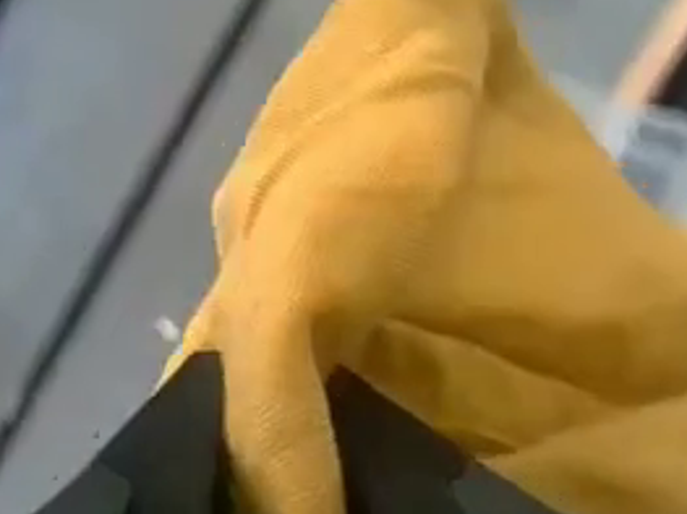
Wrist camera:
(1) In this photo, does the point at [131, 116] lie less than 390 cm from the point the shot was taken from? Write 1 for yes and 0 for no.
Solution: 1
(2) In this photo, does the point at [552, 309] lie less than 7 cm from the point the shot was taken from? Write 1 for yes and 0 for no.
Solution: 0
(3) In this photo, does the point at [35, 463] lie less than 89 cm from the point the shot was taken from? Write 1 for yes and 0 for no.
Solution: 0
(4) In this photo, does the point at [398, 257] lie less than 4.6 cm from the point the shot was taken from? Write 1 for yes and 0 for no.
Solution: 0
(5) In this photo, does the point at [3, 69] lie less than 150 cm from the point the shot was taken from? Write 1 for yes and 0 for no.
Solution: 0
